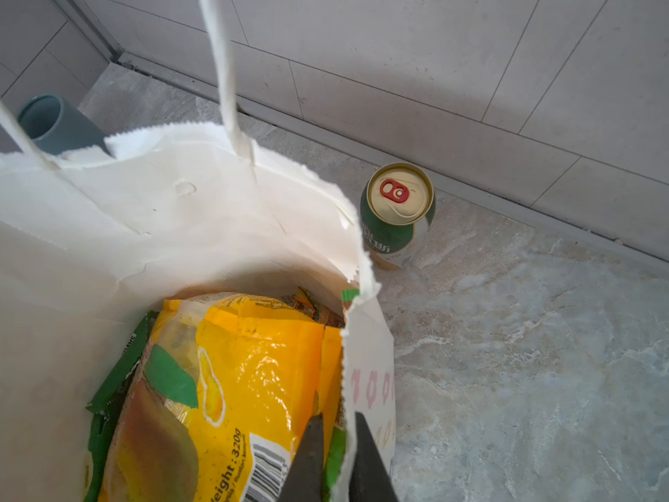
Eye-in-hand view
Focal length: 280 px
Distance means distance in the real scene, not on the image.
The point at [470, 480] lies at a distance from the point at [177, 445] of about two hundred seventy millimetres.
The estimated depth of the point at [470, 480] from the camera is two hundred sixty millimetres.
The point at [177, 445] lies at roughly one hundred forty-four millimetres from the camera.
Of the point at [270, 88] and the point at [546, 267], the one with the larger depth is the point at [270, 88].
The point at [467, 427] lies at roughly two hundred seventy-five millimetres from the camera.
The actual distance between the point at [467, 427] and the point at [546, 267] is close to one hundred eighty-six millimetres.
